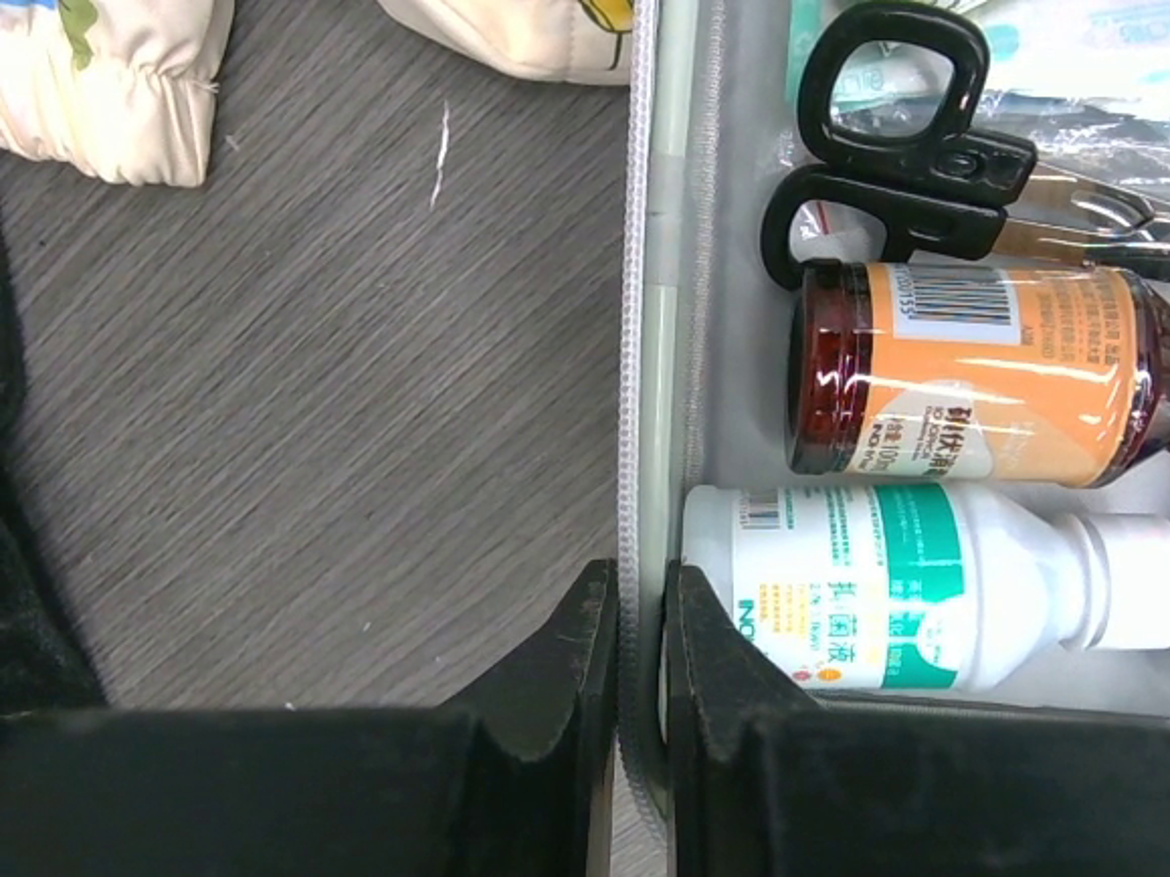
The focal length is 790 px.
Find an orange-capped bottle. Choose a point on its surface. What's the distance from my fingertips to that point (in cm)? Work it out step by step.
Where the fingertips would meet: at (634, 579), depth ≈ 14.9 cm
Orange-capped bottle: at (932, 372), depth ≈ 14.4 cm
Ahead = object depth - fingertip depth = 14.4 - 14.9 = -0.5 cm
Right of the fingertips ≈ 5.4 cm
Down from the fingertips ≈ -3.8 cm
Distance = √(ahead² + right² + down²) = √((-0.5)² + 5.4² + (-3.8)²) = 6.6 cm
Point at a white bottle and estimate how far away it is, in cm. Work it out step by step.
Location: (926, 587)
Edge pixels: (938, 485), (938, 688)
Size in the image = 688 - 485 = 203 px
True size ≈ 4.0 cm
Depth = focal length × true size / size in the image = 790 × 4.0 / 203 = 15.6 cm
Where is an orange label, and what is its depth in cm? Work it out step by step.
Location: (1003, 368)
Edge pixels: (872, 367), (1135, 380)
Size in the image = √((1135 - 872)² + (380 - 367)²) = 263 px
True size ≈ 4.6 cm
Depth = focal length × true size / size in the image = 790 × 4.6 / 263 = 13.8 cm
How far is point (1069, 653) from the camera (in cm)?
18.7
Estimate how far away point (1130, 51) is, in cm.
14.7
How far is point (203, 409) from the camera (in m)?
0.22
